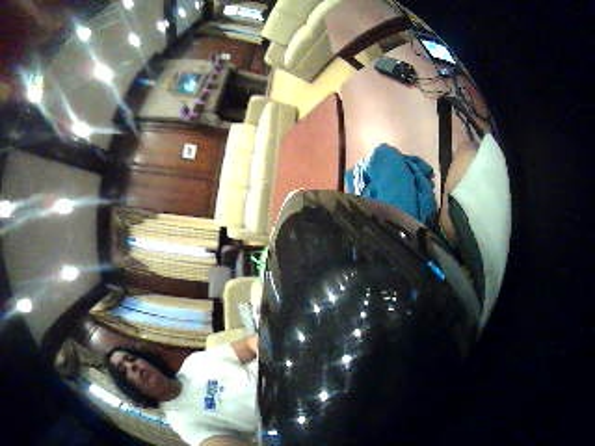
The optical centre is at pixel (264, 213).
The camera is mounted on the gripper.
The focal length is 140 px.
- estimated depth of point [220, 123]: 10 ft
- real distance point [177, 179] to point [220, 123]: 6 ft
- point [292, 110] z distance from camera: 5 ft
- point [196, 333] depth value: 7 ft
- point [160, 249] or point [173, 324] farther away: point [160, 249]
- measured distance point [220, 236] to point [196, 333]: 8 ft
